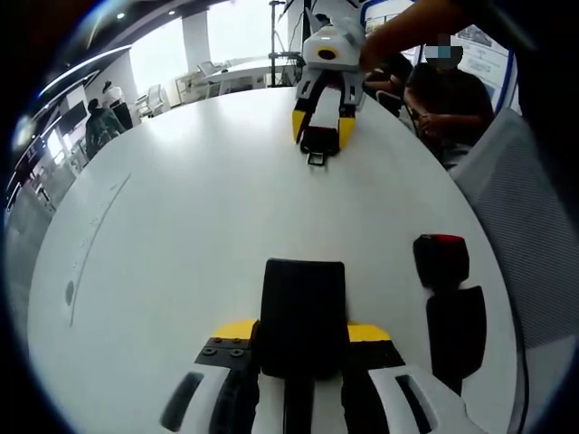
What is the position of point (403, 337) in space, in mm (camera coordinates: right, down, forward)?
(82, 83, 115)

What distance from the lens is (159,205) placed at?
191mm

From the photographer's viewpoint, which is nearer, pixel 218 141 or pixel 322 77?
pixel 322 77

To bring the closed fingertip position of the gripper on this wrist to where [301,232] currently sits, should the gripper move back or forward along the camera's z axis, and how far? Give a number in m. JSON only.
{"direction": "forward", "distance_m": 0.054}

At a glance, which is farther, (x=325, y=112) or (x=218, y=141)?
(x=325, y=112)

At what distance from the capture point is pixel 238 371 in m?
0.06

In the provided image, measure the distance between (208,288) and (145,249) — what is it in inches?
3.75

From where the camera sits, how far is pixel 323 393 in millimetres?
94

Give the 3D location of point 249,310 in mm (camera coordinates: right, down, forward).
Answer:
(-36, 59, 129)

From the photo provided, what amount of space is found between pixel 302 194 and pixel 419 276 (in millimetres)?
139

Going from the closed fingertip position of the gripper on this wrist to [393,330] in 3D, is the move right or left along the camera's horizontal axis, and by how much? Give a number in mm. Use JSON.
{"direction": "right", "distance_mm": 69}

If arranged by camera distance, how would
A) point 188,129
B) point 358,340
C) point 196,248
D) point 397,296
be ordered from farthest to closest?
point 188,129
point 196,248
point 397,296
point 358,340

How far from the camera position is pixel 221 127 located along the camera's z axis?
1.028 feet

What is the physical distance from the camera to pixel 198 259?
15.2 cm

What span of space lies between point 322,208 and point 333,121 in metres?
0.24

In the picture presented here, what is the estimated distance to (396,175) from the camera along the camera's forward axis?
0.22m

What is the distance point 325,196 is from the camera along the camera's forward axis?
19.5 centimetres

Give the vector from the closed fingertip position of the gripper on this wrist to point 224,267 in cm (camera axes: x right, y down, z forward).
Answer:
(-6.4, -2.8, 3.3)

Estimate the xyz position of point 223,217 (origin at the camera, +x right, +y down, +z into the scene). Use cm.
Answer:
(-7.4, -1.3, 17.9)

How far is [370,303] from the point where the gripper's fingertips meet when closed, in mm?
55

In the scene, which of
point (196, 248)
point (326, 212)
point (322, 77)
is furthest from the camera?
point (322, 77)

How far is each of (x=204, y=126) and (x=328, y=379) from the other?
0.46 m

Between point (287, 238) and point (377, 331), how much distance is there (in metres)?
0.11

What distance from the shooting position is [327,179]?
0.692ft

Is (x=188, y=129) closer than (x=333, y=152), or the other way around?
(x=333, y=152)

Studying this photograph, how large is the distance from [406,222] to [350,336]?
0.14 m

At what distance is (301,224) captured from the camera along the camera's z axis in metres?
0.17
